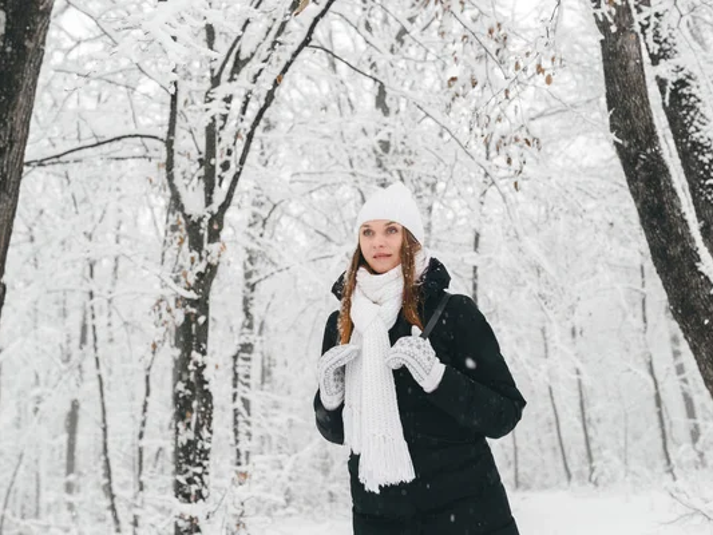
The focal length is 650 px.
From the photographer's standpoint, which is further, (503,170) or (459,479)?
(503,170)

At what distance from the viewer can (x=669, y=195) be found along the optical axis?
412 centimetres

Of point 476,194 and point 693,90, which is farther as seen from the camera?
point 476,194

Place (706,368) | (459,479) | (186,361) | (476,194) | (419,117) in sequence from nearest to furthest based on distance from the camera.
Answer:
(459,479) < (706,368) < (186,361) < (476,194) < (419,117)

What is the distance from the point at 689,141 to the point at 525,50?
6.43 ft

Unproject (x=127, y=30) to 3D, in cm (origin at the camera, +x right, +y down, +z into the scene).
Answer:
(-113, -117, 322)

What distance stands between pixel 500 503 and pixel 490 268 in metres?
8.82

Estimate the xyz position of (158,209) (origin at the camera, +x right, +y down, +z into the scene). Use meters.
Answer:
(-3.06, -0.90, 10.07)

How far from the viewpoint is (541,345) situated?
2966 centimetres

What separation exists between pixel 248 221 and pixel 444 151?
3115mm

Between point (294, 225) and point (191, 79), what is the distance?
5539mm

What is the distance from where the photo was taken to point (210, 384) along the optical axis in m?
5.00

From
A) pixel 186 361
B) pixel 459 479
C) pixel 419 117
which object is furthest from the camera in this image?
pixel 419 117

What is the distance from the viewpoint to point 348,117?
8008mm

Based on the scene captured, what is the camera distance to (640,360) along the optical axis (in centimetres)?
2728

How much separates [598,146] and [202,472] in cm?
1220

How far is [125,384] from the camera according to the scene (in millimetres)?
23462

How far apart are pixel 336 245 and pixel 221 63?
477 cm

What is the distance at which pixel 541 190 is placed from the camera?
21.3 ft

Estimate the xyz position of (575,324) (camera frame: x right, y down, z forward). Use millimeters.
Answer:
(2375, 616, 7048)

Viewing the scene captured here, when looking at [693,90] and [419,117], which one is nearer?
[693,90]

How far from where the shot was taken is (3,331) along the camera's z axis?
8.64 meters

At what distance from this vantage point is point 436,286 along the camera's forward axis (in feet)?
7.27
